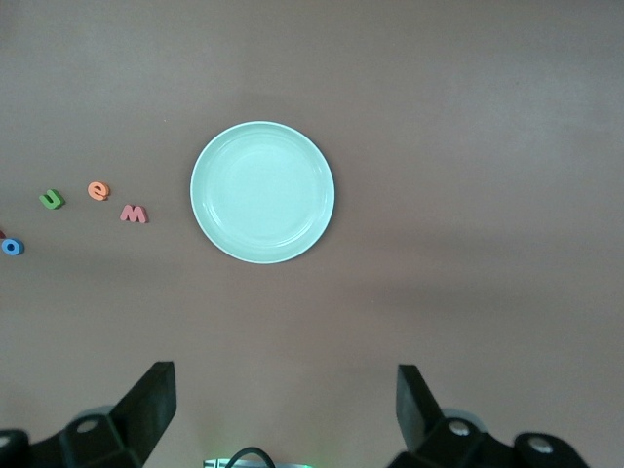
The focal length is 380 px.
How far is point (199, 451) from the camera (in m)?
0.661
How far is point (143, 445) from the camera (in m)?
0.121
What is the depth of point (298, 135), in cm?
50.7
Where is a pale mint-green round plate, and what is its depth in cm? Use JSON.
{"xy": [260, 179], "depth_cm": 53.8}
